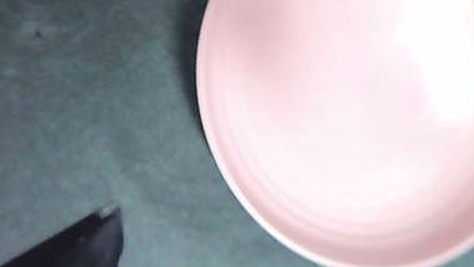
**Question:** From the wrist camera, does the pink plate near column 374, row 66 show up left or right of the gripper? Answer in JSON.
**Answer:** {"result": "right"}

